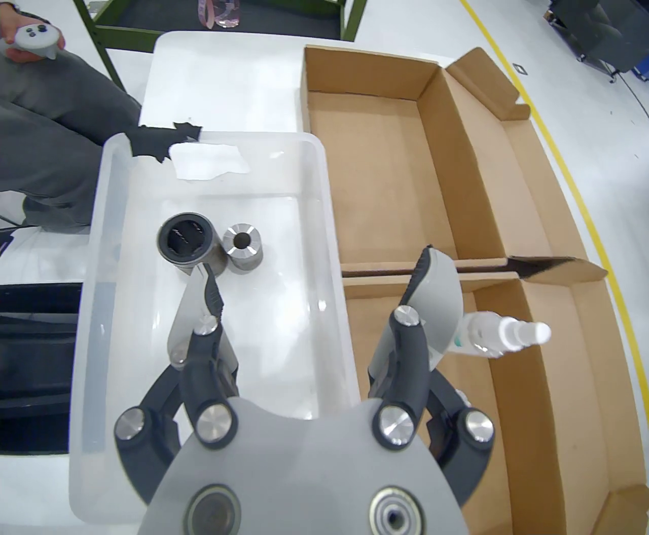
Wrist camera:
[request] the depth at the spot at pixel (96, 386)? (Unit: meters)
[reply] 0.166
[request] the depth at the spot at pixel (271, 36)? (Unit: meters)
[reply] 0.414
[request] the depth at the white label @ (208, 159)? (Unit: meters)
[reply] 0.247
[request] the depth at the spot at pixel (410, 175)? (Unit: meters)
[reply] 0.363
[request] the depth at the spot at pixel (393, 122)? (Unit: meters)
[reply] 0.391
